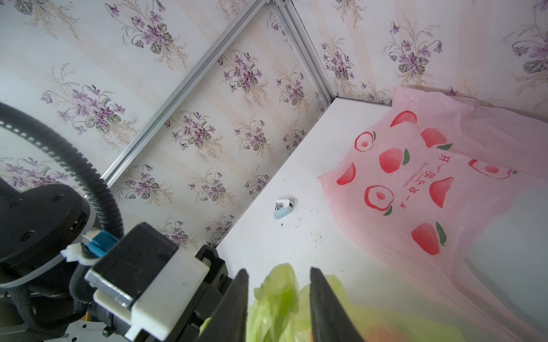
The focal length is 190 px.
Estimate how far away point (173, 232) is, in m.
0.681
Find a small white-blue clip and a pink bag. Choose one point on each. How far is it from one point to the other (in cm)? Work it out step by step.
Small white-blue clip: pixel (284, 204), depth: about 58.0 cm
Pink bag: pixel (432, 172), depth: about 39.6 cm
Offset in the image plane: about 31.2 cm
Depth offset = 58.0 - 39.6 = 18.4 cm
Straight-line distance = sqrt(offset in the image plane^2 + depth offset^2) = sqrt(31.2^2 + 18.4^2) = 36.2 cm
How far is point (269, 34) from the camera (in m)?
0.595
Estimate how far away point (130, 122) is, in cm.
50.9
